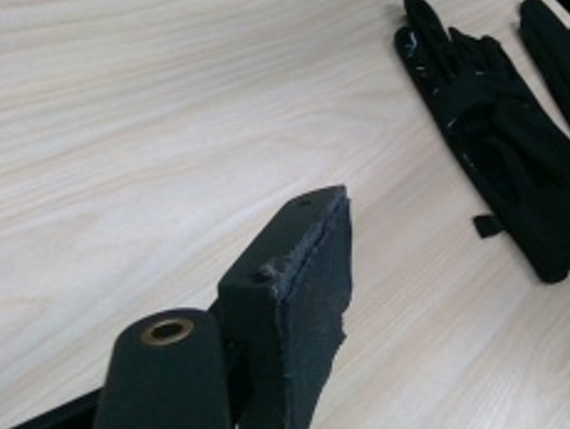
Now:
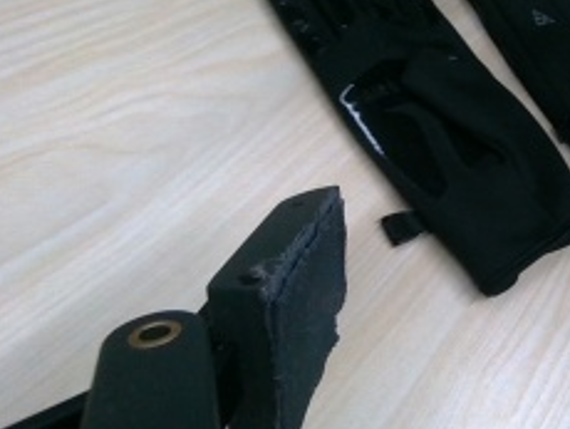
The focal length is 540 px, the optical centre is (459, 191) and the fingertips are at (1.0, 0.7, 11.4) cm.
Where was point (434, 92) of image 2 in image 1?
[513, 131]
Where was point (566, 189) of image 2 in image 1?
out of view
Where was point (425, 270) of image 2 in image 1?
[503, 258]
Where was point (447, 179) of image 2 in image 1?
[520, 195]
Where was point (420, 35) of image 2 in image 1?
[503, 87]
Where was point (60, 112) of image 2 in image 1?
[268, 115]
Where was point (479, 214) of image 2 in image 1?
[543, 223]
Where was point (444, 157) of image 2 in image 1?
[519, 179]
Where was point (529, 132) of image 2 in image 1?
out of view
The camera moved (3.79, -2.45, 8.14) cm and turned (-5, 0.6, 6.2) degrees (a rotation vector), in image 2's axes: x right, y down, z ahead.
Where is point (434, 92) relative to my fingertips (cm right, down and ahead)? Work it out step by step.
In image 1: (513, 131)
Lens distortion: small
Without the rotation = (513, 131) rotated by (5, -0.6, -6.2) degrees = (499, 78)
Shift in x = 499 − 434 = 65 px
Pixels from centre = 499 − 459 = 40 px
Depth = (focal length × move right − pixels from centre × move ahead) / shift = (540 × 3.79 − 40 × 8.14) / 65 = (2046.6 − 325.6) / 65 = 1721 / 65 = 26.5 cm
Right of the camera = (x − centre x) × depth / focal length = (434 − 459) × 26.5 / 540 = -1.2 cm
Down from the camera = (y − centre y) × depth / focal length = (92 − 191) × 26.5 / 540 = -4.9 cm
Offset = (right, down, depth) − fingertips = (-1.2, -4.9, 26.5) − (1.0, 0.7, 11.4) = (-2.2, -5.6, 15.1) cm
Would closing now pinch that exact spot? no
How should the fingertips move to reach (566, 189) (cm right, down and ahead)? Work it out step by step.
In image 1: out of view, so can't triangulate
Depth ≈ 26.3 cm
Right of the camera = (x − centre x) × depth / focal length = (566 − 459) × 26.3 / 540 = 5.2 cm
Down from the camera = (y − centre y) × depth / focal length = (189 − 191) × 26.3 / 540 = -0.1 cm
Offset = (right, down, depth) − fingertips = (5.2, -0.1, 26.3) − (1.0, 0.7, 11.4) = (4.2, -0.8, 14.9) cm
Would closing now pinch that exact spot? no
